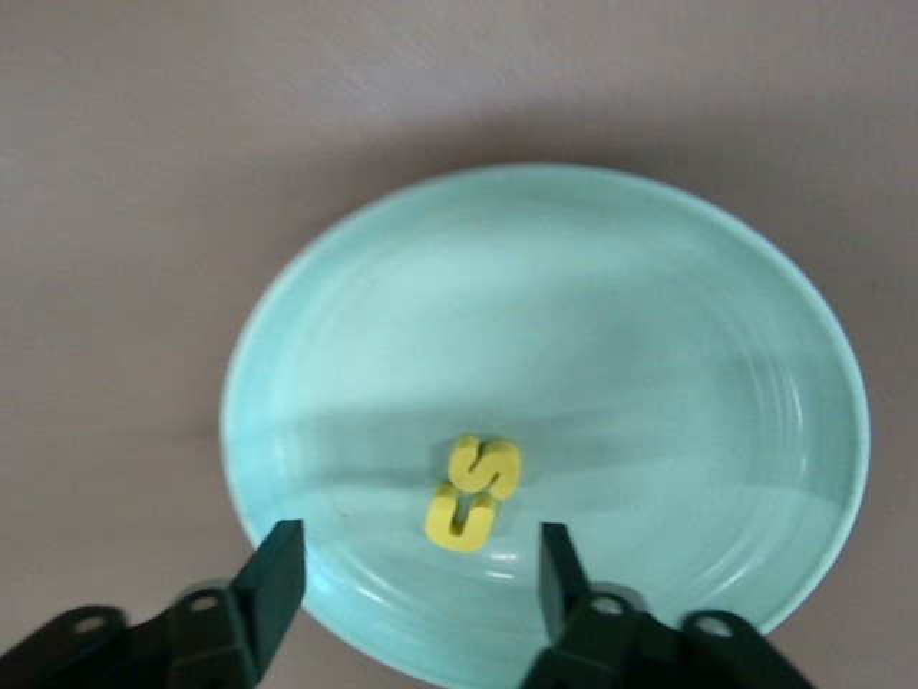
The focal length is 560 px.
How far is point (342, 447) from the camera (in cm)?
20.1
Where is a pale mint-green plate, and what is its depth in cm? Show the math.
Position in the image: (689, 330)
Opposite edges: (228, 486), (852, 352)
Size in the image = sqrt((852 - 228)^2 + (486 - 352)^2) = 638 px
Actual size ≈ 19.1 cm
Depth = focal length * actual size / size in the image = 560 * 19.1 / 638 = 16.8 cm
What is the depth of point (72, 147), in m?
0.17
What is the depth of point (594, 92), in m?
0.15
